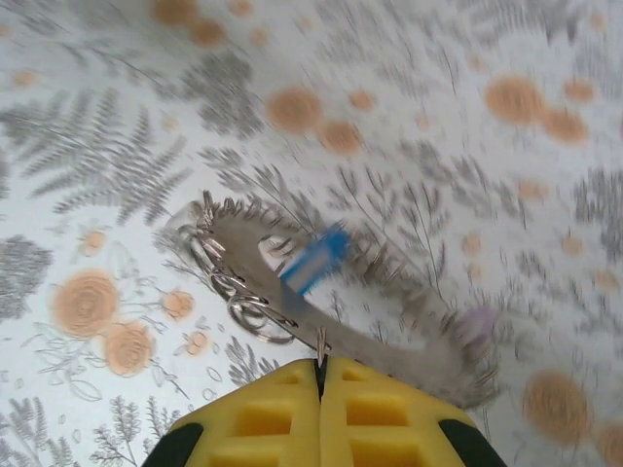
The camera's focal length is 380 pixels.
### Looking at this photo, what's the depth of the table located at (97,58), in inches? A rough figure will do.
Around 12 inches.

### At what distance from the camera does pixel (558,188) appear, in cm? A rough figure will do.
It's about 27 centimetres away.

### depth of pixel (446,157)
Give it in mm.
I'd estimate 278 millimetres.

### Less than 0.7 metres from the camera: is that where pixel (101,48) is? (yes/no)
Yes

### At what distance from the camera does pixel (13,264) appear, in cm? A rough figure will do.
The depth is 24 centimetres.

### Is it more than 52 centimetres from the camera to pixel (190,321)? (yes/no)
No

